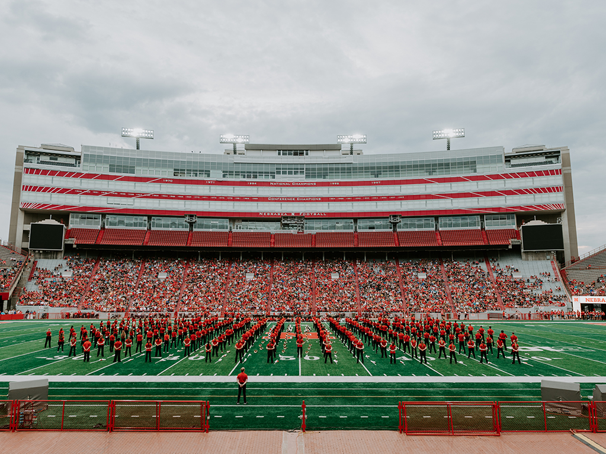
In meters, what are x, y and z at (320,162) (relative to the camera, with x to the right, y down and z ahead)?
(2.66, -9.68, 58.56)

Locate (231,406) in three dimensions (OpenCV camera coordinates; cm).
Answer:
(-213, 533, 1158)

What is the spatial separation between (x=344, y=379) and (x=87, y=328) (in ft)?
79.3

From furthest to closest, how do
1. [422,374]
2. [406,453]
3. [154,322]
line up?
[154,322] → [422,374] → [406,453]

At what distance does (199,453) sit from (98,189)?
53696 millimetres

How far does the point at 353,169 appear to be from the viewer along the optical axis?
58.1 m

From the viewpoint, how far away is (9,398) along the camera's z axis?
395 inches

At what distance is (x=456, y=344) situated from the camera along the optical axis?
24.3 meters

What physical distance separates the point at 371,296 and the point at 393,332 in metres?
22.5

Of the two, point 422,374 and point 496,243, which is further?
point 496,243

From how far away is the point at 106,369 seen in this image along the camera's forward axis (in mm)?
16617

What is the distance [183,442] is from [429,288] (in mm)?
42119

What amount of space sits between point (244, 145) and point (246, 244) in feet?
71.2

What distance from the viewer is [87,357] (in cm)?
1809

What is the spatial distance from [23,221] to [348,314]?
45.0 m

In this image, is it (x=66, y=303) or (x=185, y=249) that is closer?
(x=66, y=303)

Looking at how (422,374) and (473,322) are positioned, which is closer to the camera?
(422,374)

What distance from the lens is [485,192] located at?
54466 millimetres

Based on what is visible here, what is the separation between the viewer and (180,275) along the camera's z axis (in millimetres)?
49152

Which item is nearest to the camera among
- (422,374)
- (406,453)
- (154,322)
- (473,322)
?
(406,453)

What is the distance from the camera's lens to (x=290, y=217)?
5546 centimetres

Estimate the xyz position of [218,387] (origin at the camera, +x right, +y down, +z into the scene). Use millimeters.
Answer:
(-3006, 5694, 13827)

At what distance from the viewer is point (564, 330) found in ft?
101
